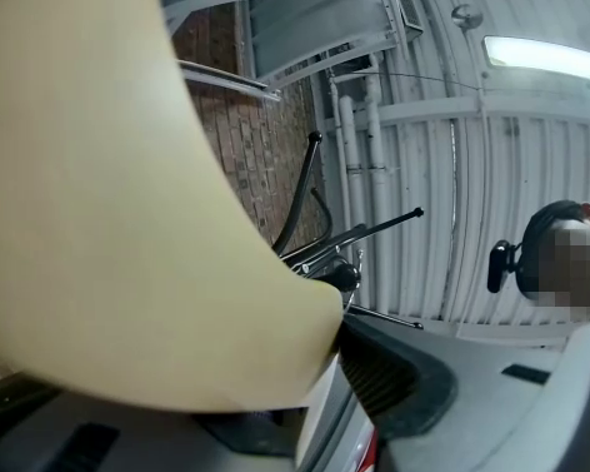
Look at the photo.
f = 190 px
Q1. What's the camera depth reading for point (448, 241)? In cm, please. A rough figure will do. Number only.
A1. 128

Q2. What is the depth value of point (255, 183)? In cm, please. A rough figure will do. Number only.
A2. 84

Q3. Distance of point (233, 174) from the lens? In cm, please. A rough figure will do. Number only.
A3. 74

Q4. Give me the range from the camera to point (403, 208). In cm, please. A rough figure will do. Number only.
A4. 142

Q5. Give me the direct distance from point (443, 152) to point (403, 208). In cm, please. A rough figure will do. Number only.
A5. 56

